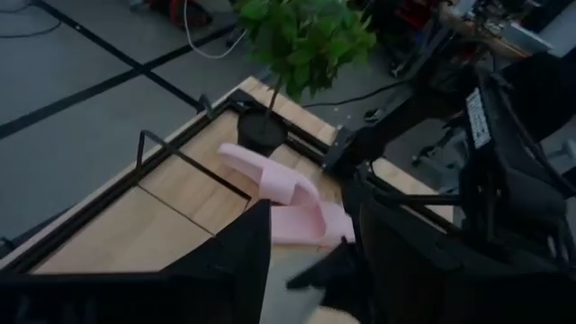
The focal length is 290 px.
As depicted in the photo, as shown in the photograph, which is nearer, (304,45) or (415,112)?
(304,45)

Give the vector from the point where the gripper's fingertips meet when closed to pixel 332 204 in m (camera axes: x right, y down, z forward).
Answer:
(0.089, 0.074, 0.573)

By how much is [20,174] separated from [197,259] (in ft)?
5.738

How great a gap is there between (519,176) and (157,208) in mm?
536

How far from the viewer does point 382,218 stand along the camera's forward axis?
0.286ft

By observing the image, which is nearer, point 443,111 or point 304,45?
point 304,45

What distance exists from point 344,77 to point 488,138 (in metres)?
2.964

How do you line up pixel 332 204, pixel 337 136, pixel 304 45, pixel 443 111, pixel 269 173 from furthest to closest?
pixel 337 136 → pixel 332 204 → pixel 269 173 → pixel 443 111 → pixel 304 45

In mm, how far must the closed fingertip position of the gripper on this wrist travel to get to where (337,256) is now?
211

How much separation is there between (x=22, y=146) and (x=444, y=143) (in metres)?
2.761

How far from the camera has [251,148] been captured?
2.168ft

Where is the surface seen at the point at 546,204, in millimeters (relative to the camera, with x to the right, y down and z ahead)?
(230, 36, 258)

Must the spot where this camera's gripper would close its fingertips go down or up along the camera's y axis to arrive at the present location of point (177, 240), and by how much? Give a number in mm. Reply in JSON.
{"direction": "down", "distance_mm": 115}

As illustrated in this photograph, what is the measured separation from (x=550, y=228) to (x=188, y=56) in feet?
8.355

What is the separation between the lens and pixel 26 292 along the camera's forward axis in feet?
0.113

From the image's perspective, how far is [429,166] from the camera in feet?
8.441

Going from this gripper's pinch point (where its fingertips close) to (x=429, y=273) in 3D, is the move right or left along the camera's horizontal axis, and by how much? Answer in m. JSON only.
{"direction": "right", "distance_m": 0.020}

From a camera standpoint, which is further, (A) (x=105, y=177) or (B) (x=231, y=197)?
(A) (x=105, y=177)

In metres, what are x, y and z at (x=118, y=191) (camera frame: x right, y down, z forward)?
(-0.320, 0.049, 0.539)

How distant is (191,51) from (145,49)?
351 mm

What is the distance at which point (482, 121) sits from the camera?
318 millimetres

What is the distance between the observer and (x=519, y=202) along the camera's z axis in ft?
0.837

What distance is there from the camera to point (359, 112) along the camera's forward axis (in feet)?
8.774

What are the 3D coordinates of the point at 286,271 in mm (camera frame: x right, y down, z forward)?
(-7, 213, 584)

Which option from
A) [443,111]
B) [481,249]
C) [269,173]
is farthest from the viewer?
[269,173]

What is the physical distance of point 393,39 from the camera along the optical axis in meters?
3.827

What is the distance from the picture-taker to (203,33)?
263.4 centimetres
